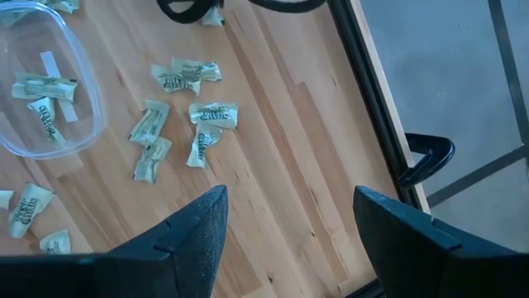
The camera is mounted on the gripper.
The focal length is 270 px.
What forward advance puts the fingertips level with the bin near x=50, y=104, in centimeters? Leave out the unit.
19.7
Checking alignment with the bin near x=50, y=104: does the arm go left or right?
left
